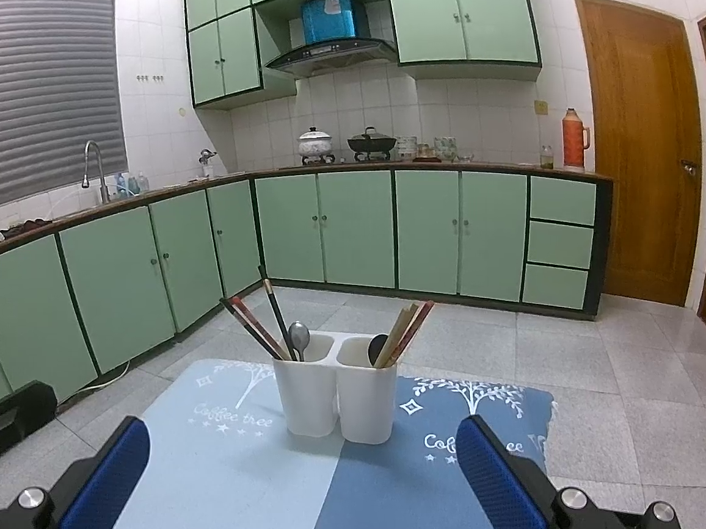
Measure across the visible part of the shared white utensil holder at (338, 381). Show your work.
Real size ≈ 14.2 cm
Edge pixels: (277, 383), (395, 391)
Size in pixels = √((395 − 277)² + (391 − 383)²) = 118 px
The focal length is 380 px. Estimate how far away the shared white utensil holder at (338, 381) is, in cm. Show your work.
Distance = focal length × real size / size in pixels = 380 × 14.2 / 118 = 45.7 cm
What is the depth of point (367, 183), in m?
1.96
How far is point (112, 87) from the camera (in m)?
1.78
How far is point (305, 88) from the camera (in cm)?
236.2
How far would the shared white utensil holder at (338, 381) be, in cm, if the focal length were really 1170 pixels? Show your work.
Distance = focal length × real size / size in pixels = 1170 × 14.2 / 118 = 140.8 cm
